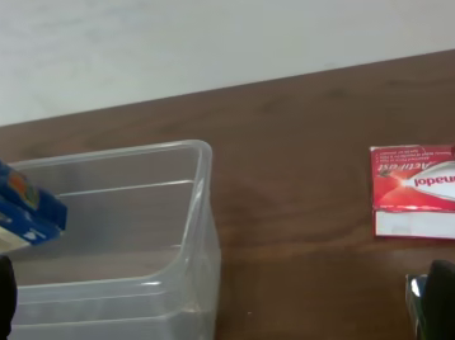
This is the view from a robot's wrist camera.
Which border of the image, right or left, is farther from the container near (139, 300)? right
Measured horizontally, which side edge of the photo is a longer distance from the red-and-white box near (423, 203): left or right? left
